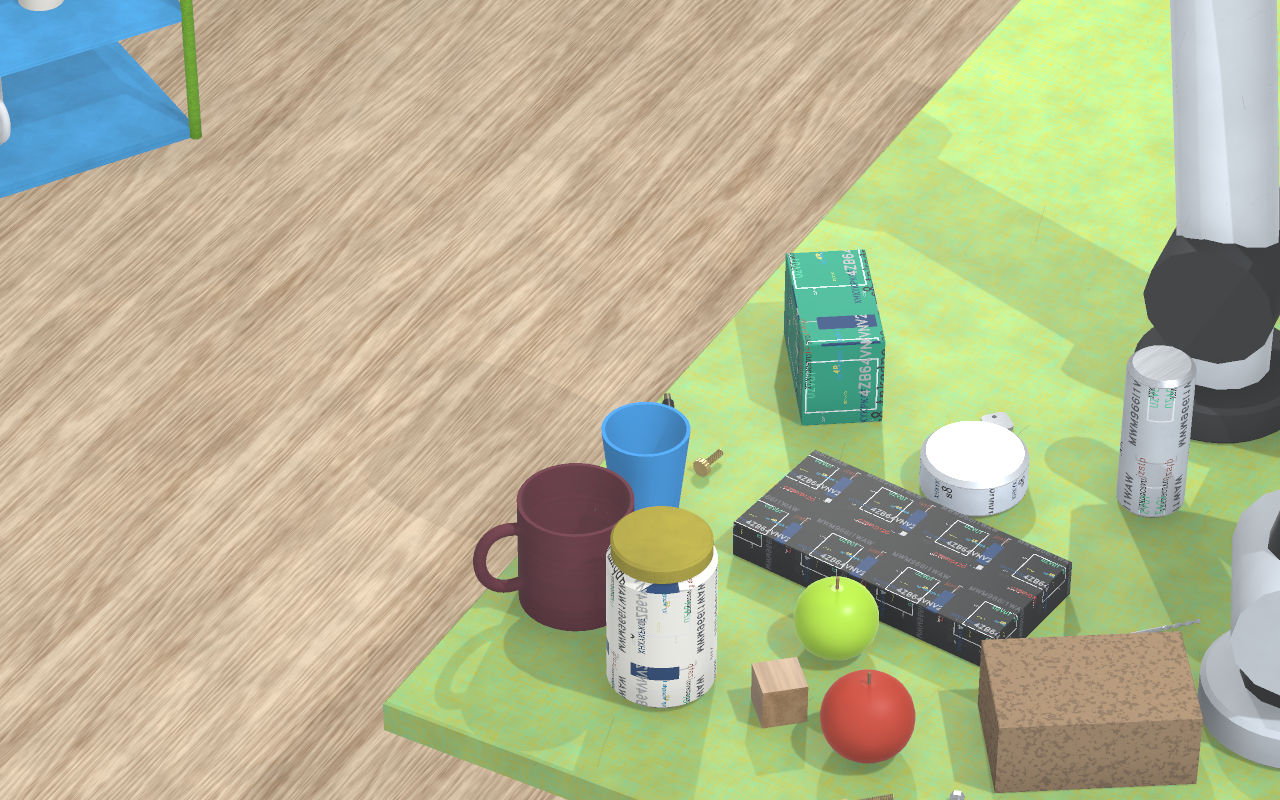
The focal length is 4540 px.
### Please compare the box at 902,556 and the spot at pixel 646,393 and say which is nearer to the camera.
The box at 902,556.

### What's the distance to the cup at 648,451 from the camera position (cm)?
About 352 centimetres.

### Assess if the spot at pixel 581,450 is at a larger distance from the camera than the bolt at 704,464.
Yes.

### Which is closer to where the photo was taken from, the spot at pixel 689,356 or the spot at pixel 1234,5?
The spot at pixel 1234,5.

### what is the distance from camera to the spot at pixel 285,22 minus the distance to the mug at 561,544
(in cm)
About 192 centimetres.

### Taking 190 centimetres as the threshold, is the spot at pixel 834,729 beyond it from the camera?
Yes.

